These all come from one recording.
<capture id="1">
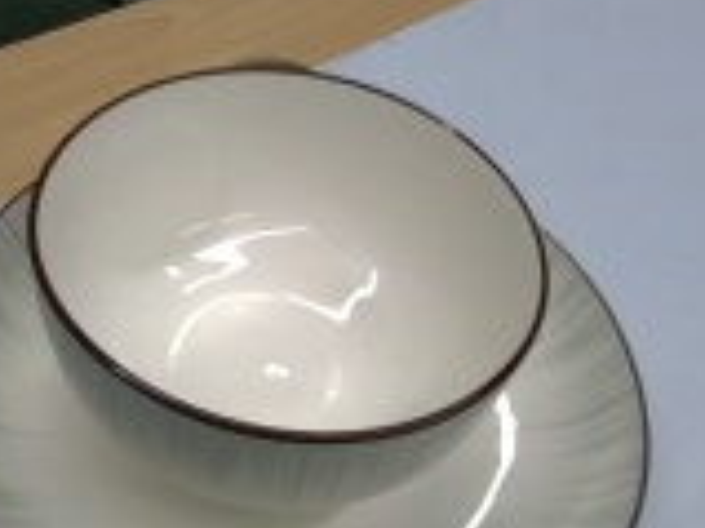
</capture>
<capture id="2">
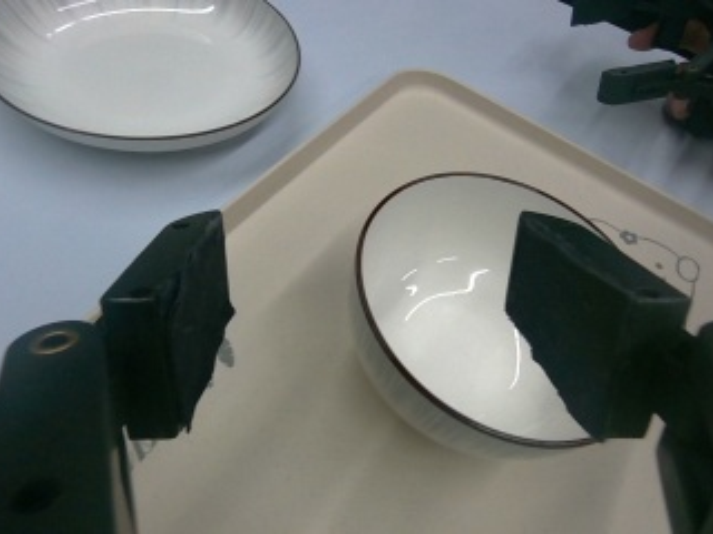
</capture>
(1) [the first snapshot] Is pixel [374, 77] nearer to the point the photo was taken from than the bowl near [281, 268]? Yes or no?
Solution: no
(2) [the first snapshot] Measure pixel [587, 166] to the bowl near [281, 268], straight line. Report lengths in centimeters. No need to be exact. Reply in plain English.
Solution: Taking depth into account, pixel [587, 166] and the bowl near [281, 268] are 15cm apart.
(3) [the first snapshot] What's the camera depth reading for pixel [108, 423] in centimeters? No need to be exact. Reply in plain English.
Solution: The distance between the camera and pixel [108, 423] comes out to 20cm.
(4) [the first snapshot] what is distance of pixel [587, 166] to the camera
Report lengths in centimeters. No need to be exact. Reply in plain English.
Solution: Seen from the camera, pixel [587, 166] lies at a depth of 37cm.
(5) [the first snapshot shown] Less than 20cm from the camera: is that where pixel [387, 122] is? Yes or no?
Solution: no
